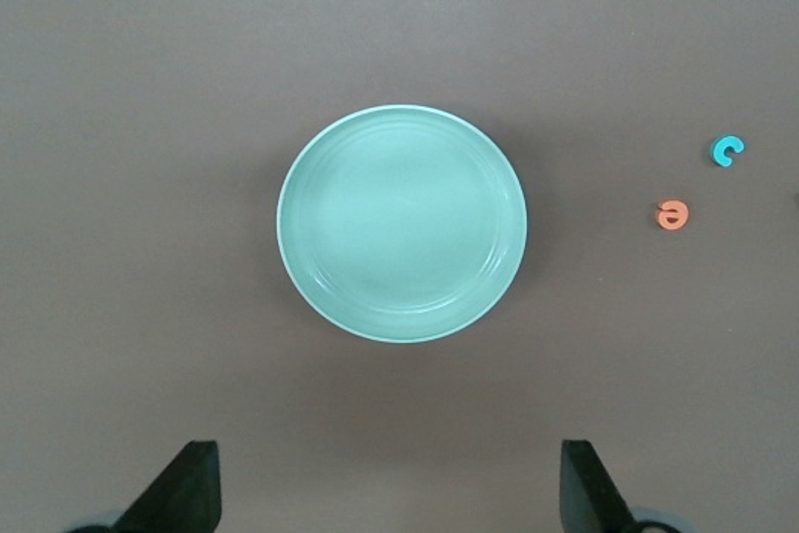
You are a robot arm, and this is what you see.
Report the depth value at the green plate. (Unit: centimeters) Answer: 47.7
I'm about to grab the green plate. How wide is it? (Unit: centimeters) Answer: 19.6
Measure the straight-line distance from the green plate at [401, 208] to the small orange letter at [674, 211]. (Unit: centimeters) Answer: 22.8
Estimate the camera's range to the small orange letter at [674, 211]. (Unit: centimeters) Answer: 48.4
